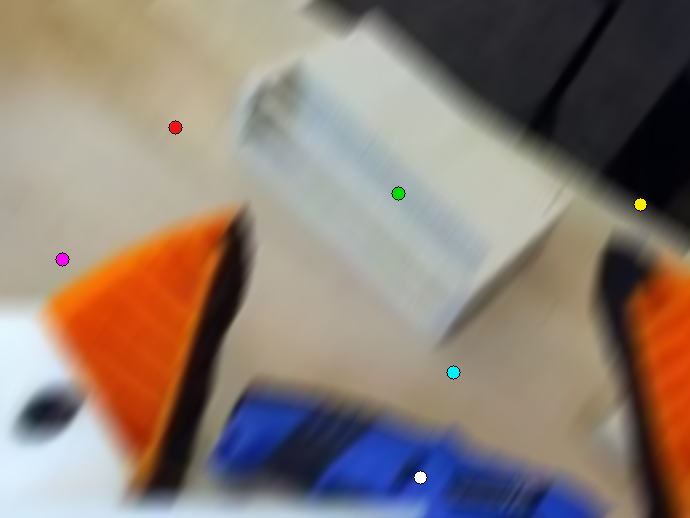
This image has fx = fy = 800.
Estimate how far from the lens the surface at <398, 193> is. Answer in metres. 0.474 metres.
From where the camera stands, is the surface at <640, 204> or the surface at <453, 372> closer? The surface at <453, 372>.
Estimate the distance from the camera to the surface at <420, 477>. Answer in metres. 0.380 metres.
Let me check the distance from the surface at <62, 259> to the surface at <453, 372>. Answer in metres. 0.223 metres.
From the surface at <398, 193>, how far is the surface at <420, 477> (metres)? 0.170 metres.
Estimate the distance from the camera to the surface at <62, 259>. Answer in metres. 0.441 metres.
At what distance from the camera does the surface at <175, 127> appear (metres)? 0.505 metres.
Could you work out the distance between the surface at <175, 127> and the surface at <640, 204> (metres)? 1.360 metres.
